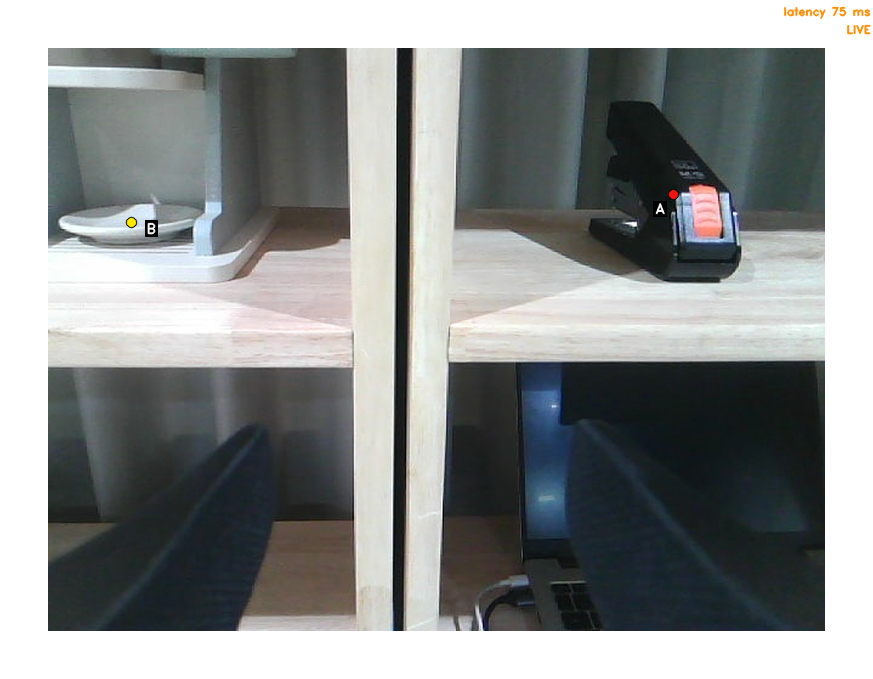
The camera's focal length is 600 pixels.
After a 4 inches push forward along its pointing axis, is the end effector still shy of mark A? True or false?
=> True
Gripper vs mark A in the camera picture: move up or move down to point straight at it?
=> Up
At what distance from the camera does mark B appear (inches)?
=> 14.4 inches
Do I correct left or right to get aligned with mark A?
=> Right
